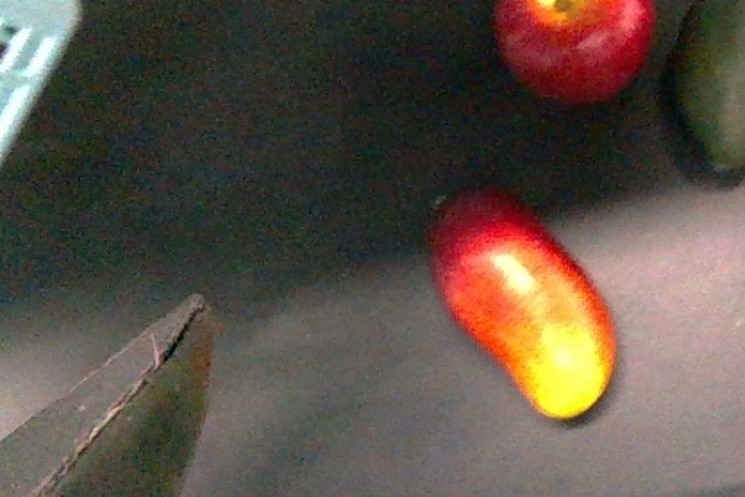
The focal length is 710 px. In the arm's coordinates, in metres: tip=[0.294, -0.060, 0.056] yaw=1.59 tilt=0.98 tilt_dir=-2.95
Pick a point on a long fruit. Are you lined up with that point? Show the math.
Long fruit: at (524, 301)
Going straight down, the gripper lands at: (596, 445)
Gap right in the picture: about -0.027 m
Gap up in the picture: about 0.062 m
Picture right, in the arm's axes = (cos(yaw), sin(yaw)) = (cos(1.59), sin(1.59)) = (-0.019, 1.000)
Picture up, in the arm's axes = (-sin(yaw), cos(yaw)) = (-1.000, -0.019)
Move = gap right * picture right + gap up * picture up = -0.027 * (-0.019, 1.000) + 0.062 * (-1.000, -0.019) = (-0.061, -0.028) m
Goal = tip + move = (0.294, -0.060) + (-0.061, -0.028) = (0.233, -0.088) m
Distance to move = sqrt((-0.061)^2 + (-0.028)^2) = 0.067 m
Lined up (within 0.02 m)? 0.067 >= 0.02, so no
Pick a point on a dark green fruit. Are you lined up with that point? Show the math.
Dark green fruit: at (733, 68)
Going straight down, the gripper lands at: (596, 445)
Gap right in the picture: about 0.079 m
Gap up in the picture: about 0.164 m
Picture right, in the arm's axes = (cos(yaw), sin(yaw)) = (cos(1.59), sin(1.59)) = (-0.019, 1.000)
Picture up, in the arm's axes = (-sin(yaw), cos(yaw)) = (-1.000, -0.019)
Move = gap right * picture right + gap up * picture up = 0.079 * (-0.019, 1.000) + 0.164 * (-1.000, -0.019) = (-0.166, 0.076) m
Goal = tip + move = (0.294, -0.060) + (-0.166, 0.076) = (0.128, 0.016) m
Distance to move = sqrt((-0.166)^2 + 0.076^2) = 0.183 m
Lined up (within 0.02 m)? 0.183 >= 0.02, so no
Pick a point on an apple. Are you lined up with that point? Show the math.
Apple: at (576, 24)
Going straight down, the gripper lands at: (596, 445)
Gap right in the picture: about 0.008 m (measured parallel to the ground, though from here the point appears left of the landing spot)
Gap up in the picture: about 0.186 m
Picture right, in the arm's axes = (cos(yaw), sin(yaw)) = (cos(1.59), sin(1.59)) = (-0.019, 1.000)
Picture up, in the arm's axes = (-sin(yaw), cos(yaw)) = (-1.000, -0.019)
Move = gap right * picture right + gap up * picture up = 0.008 * (-0.019, 1.000) + 0.186 * (-1.000, -0.019) = (-0.186, 0.004) m
Goal = tip + move = (0.294, -0.060) + (-0.186, 0.004) = (0.108, -0.056) m
Distance to move = sqrt((-0.186)^2 + 0.004^2) = 0.186 m
Lined up (within 0.02 m)? 0.186 >= 0.02, so no
